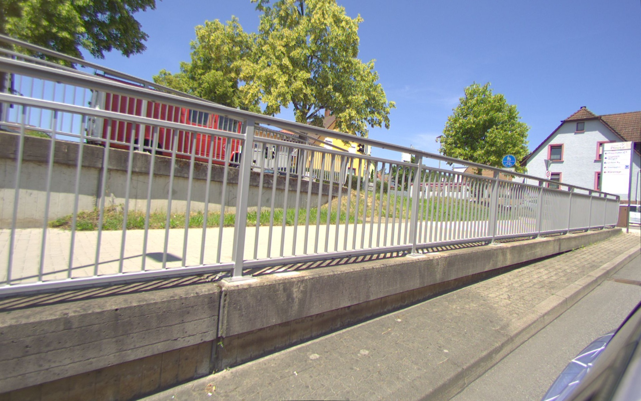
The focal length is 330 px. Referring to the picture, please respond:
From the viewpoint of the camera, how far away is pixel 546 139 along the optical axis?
113 feet

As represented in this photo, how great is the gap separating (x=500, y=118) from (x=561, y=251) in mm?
15134

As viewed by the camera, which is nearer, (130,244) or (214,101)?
(214,101)

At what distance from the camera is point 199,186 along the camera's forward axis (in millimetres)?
6954

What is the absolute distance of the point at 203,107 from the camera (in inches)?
94.1

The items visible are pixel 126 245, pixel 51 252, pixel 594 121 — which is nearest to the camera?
pixel 51 252

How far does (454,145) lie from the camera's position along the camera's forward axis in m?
22.0

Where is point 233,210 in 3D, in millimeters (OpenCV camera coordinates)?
(-1898, 299, 7607)

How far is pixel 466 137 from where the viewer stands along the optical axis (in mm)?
22846

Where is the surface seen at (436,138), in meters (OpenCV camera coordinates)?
(8.37, -3.87, 23.06)

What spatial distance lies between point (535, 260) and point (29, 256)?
8237 mm

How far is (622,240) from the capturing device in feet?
35.4

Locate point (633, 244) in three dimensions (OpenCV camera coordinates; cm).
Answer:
(960, 140, 1002)

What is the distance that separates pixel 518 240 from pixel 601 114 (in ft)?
115

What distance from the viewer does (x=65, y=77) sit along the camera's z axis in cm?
188

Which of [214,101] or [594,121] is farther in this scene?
[594,121]

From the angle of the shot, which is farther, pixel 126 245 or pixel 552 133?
pixel 552 133

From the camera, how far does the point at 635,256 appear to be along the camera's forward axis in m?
8.51

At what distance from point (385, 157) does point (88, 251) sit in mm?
3429

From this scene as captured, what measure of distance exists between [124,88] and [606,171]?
60.9 ft

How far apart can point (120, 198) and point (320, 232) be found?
11.7 ft

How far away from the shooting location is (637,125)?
104ft

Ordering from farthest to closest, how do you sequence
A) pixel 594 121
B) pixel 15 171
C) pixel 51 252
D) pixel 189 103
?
1. pixel 594 121
2. pixel 15 171
3. pixel 51 252
4. pixel 189 103
